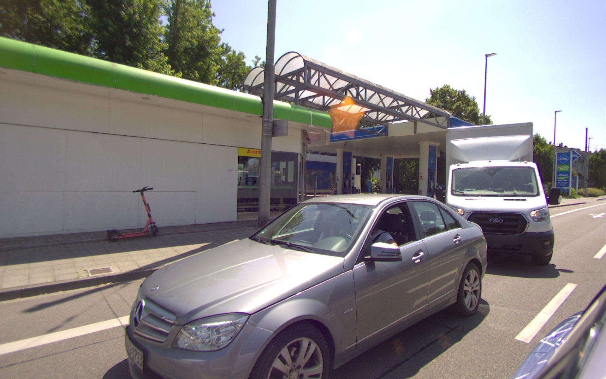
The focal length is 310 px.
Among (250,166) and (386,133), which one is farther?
(386,133)

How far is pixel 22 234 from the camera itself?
22.8 feet

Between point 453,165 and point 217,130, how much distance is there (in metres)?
6.89

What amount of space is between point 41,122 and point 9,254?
115 inches

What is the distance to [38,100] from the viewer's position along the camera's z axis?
7048 mm

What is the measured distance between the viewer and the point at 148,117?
8569 millimetres

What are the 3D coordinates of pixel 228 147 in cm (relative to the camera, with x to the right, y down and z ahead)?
(-229, -121, 1020)

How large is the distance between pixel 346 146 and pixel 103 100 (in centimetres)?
2451

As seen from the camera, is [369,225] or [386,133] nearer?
[369,225]

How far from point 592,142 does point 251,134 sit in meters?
69.3

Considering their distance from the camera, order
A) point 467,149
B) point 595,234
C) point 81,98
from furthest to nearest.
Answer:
point 595,234
point 467,149
point 81,98

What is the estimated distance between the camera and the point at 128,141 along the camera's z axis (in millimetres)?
8283

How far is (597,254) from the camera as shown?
7.26 meters

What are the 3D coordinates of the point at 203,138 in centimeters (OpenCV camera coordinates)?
(-292, -140, 961)

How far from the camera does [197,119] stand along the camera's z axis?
948 centimetres

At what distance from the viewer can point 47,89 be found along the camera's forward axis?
7167 millimetres

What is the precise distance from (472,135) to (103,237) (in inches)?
398

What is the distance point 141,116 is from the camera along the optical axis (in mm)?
8457

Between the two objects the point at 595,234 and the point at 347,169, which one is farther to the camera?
the point at 347,169

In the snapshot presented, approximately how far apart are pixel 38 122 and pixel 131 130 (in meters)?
1.90

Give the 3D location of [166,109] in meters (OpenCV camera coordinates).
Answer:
(-3.76, -2.08, 8.88)

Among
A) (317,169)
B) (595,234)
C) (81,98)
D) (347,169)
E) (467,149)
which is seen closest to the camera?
(81,98)

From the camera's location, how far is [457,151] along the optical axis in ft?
29.5
